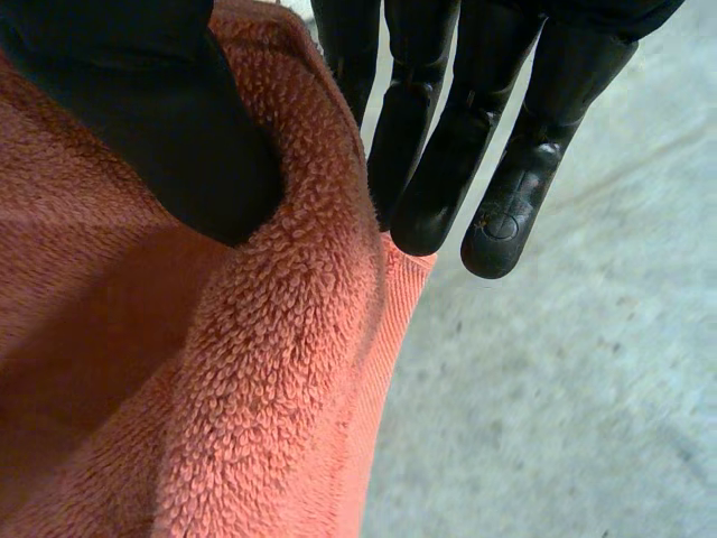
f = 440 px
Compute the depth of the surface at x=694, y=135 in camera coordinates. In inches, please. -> 23.9 inches
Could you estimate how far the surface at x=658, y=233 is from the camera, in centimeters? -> 56.5 centimeters
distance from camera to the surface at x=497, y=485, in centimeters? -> 49.5 centimeters
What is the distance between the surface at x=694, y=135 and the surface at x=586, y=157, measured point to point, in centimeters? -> 14.3 centimeters
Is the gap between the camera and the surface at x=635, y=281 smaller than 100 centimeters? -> Yes
